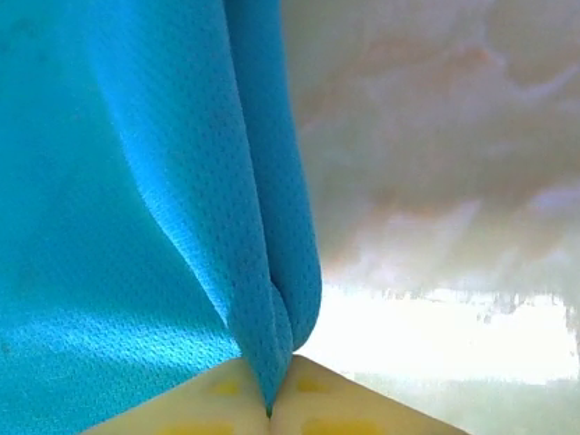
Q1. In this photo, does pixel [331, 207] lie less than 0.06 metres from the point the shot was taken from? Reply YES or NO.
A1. NO

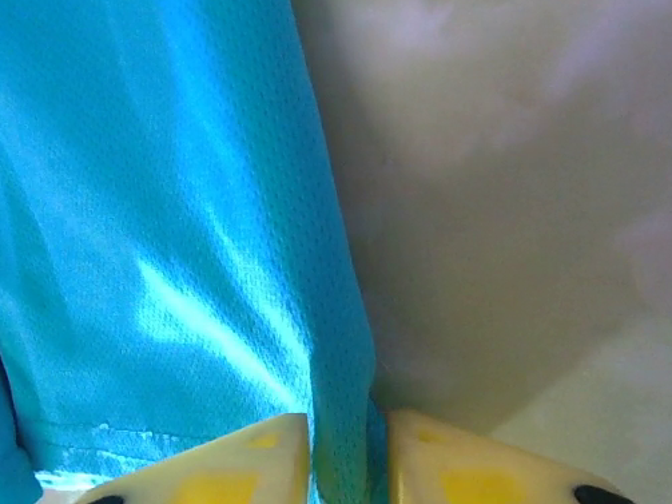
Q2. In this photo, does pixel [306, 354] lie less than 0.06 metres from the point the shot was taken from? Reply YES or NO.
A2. NO

